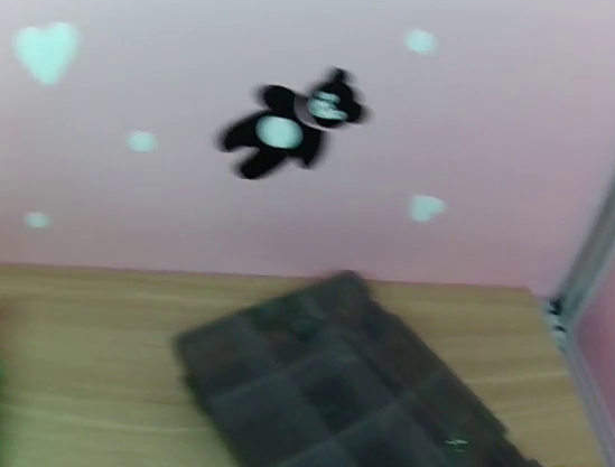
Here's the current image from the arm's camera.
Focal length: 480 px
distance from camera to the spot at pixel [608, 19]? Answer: Close to 37.2 cm.
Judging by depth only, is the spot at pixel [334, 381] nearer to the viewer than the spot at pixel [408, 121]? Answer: Yes
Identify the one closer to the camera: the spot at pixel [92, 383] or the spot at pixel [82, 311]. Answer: The spot at pixel [92, 383], it seems.
